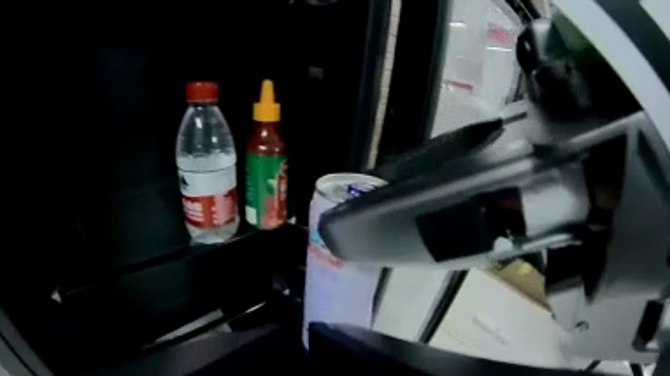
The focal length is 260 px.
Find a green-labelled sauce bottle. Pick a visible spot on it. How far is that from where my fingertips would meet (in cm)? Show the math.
Where the fingertips would meet: at (318, 319), depth ≈ 11.0 cm
Green-labelled sauce bottle: at (269, 159), depth ≈ 29.5 cm
Forward = object depth - fingertip depth = 29.5 - 11.0 = 18.5 cm
Right of the fingertips ≈ -4.3 cm
Down from the fingertips ≈ -9.7 cm
Straight-line distance = √(forward² + right² + down²) = √(18.5² + (-4.3)² + (-9.7)²) = 21.3 cm
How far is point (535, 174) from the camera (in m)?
0.062
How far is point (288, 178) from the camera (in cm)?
34.3
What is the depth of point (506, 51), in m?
0.326
